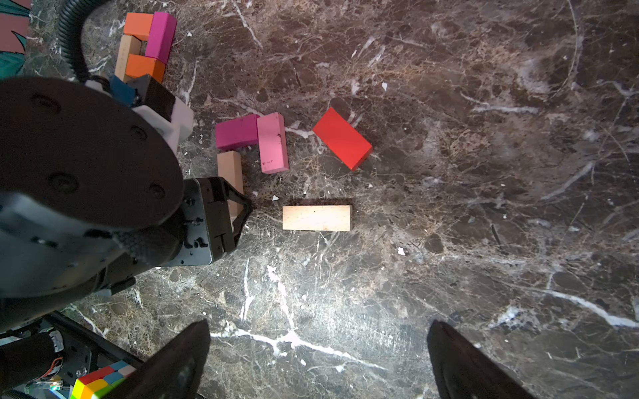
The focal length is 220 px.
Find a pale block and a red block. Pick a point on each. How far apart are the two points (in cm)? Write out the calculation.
Pale block: pixel (317, 217), depth ≈ 23.6 cm
Red block: pixel (342, 138), depth ≈ 22.9 cm
Difference in the image plane ≈ 8.1 cm
Depth difference = 23.6 - 22.9 = 0.7 cm
Total distance = √(difference in the image plane² + depth difference²) = √(8.1² + 0.7²) = 8.1 cm
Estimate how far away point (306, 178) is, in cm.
25.7
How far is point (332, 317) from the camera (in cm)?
24.1
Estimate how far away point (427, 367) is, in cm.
21.1
